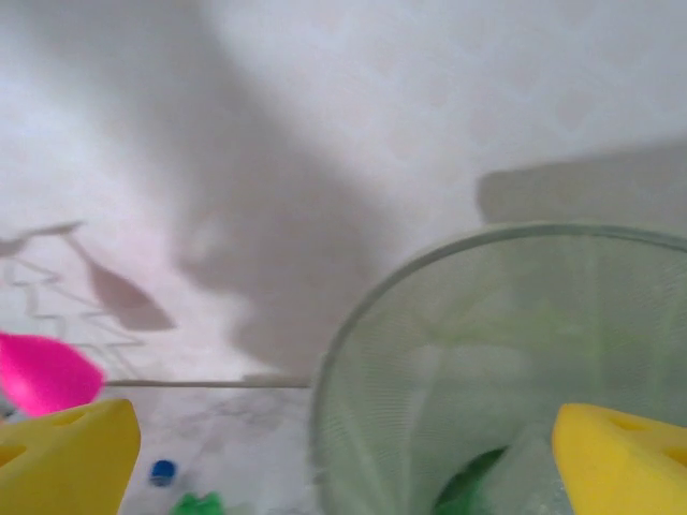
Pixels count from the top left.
Prompt: Need the closer of point (617,359) and point (508,192) to the camera.
Response: Point (617,359).

Prompt: Need the closer of point (165,376) and point (555,118) to the camera.
Response: Point (555,118).

Prompt: Need the closer of point (561,337) and point (81,334) to the camera.
Response: Point (561,337).

Prompt: Depth of point (524,181) from the viewer in mm?
Response: 352 mm.

Prompt: Please estimate how far point (508,192) lies from point (524,181). Give it in mm.
Response: 16 mm.

